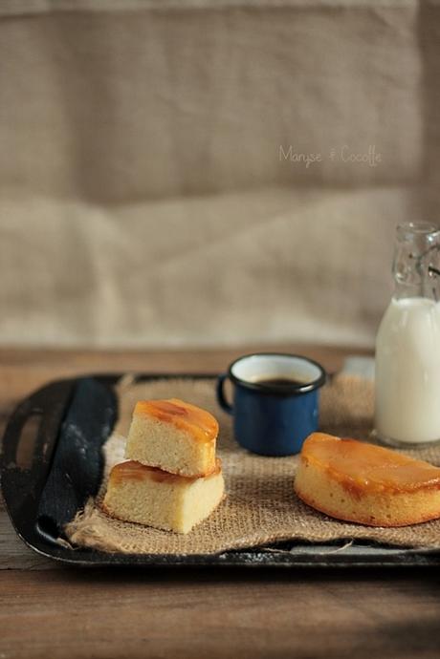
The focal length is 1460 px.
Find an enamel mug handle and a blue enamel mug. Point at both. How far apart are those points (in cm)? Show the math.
Enamel mug handle: pixel (222, 394), depth ≈ 121.5 cm
Blue enamel mug: pixel (273, 401), depth ≈ 113.7 cm
Gap in the image plane ≈ 3.9 cm
Depth gap = 121.5 - 113.7 = 7.8 cm
Total distance = √(gap in the image plane² + depth gap²) = √(3.9² + 7.8²) = 8.7 cm
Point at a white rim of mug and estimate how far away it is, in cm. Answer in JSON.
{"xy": [279, 387], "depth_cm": 113.8}
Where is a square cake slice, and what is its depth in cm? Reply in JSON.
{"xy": [162, 497], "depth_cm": 103.0}
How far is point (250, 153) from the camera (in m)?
1.438
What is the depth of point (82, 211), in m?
1.471
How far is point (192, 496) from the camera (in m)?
1.028
